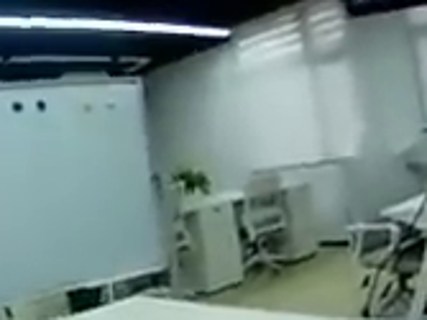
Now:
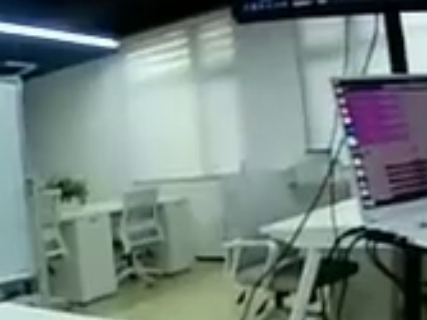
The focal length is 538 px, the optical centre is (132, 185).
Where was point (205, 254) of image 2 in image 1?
[329, 239]
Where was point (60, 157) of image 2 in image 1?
[181, 149]
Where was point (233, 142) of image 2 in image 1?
[351, 125]
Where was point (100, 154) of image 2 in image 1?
[221, 144]
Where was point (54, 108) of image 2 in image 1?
[173, 101]
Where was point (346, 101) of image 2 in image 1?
out of view
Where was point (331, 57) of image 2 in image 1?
out of view
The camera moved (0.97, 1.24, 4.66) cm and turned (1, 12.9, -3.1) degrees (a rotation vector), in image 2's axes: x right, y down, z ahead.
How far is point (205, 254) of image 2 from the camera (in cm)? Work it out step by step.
Match in image 1: (329, 239)
Lens distortion: too large to triangulate
Estimated depth ≈ 518.7 cm
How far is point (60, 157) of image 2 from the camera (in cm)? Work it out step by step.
Match in image 1: (181, 149)
Lens distortion: small
Without the rotation = (181, 149) rotated by (-1, -12.9, 3.1) degrees = (61, 158)
Shift in x = 61 - 60 = 1 px, too small to triangulate
Estimated depth ≈ 628.1 cm
